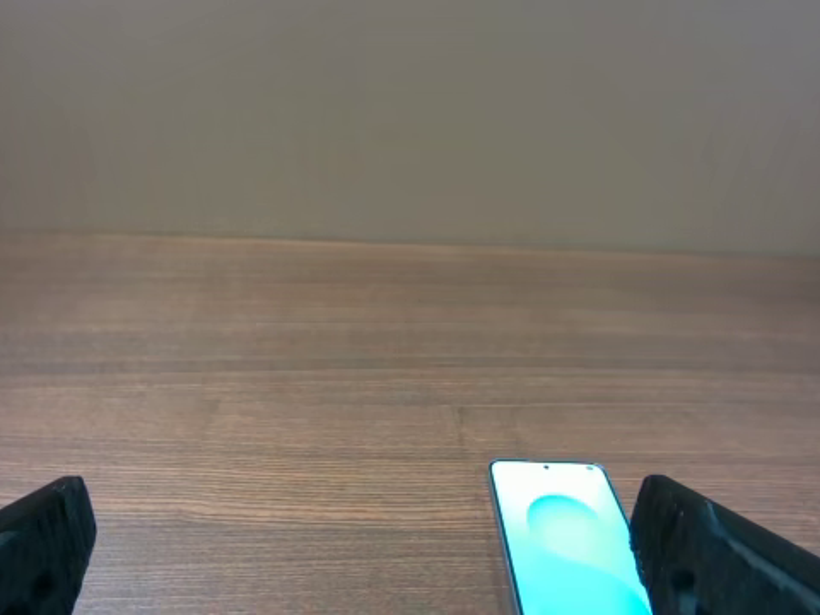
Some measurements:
Query: Is the phone right of the gripper or left of it?
Result: The phone? right.
Query: In the robot's wrist image, does the tool tip move up or down to aim at the phone?
Result: The gripper should go down.
Query: how much further does the gripper need to advance to be level with the phone
Result: Around 11.7 cm to go.
